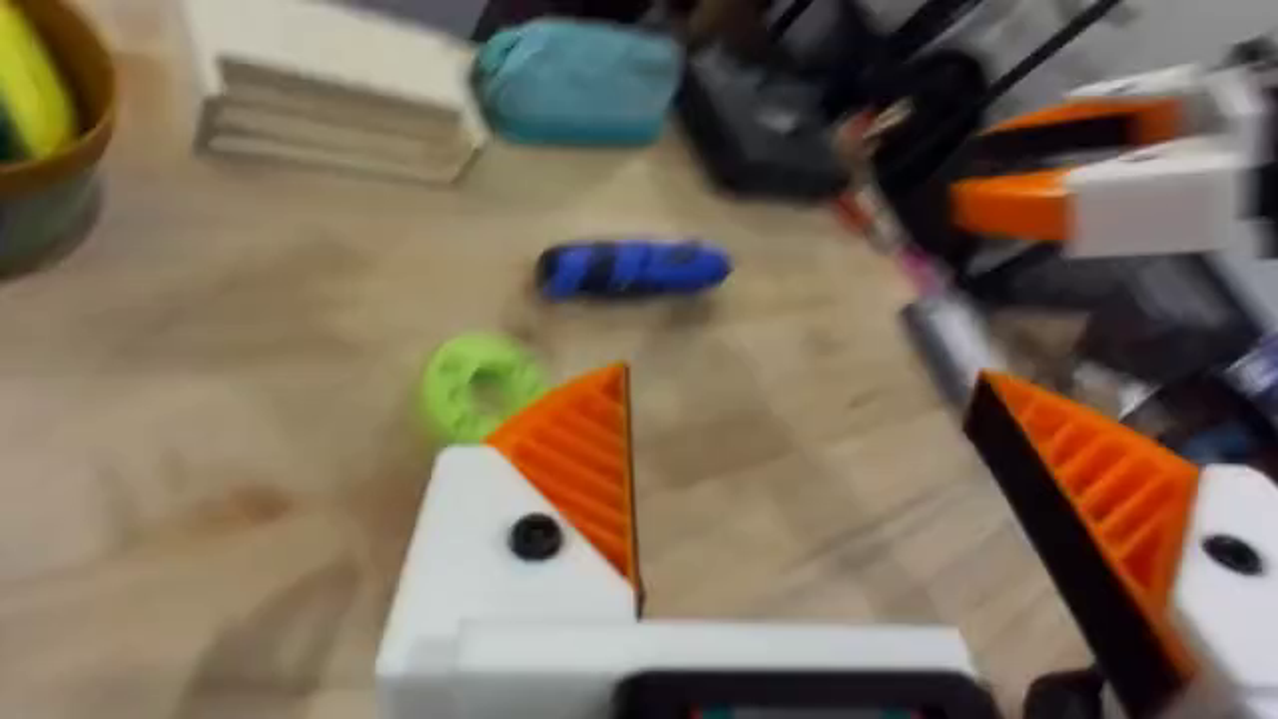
| the blue screwdriver width, estimated | 48 millimetres |
| farther from viewpoint the blue screwdriver vs the bucket | The blue screwdriver |
| 3D distance between the bucket at (48,180) and the blue screwdriver at (630,268) | 372 millimetres |
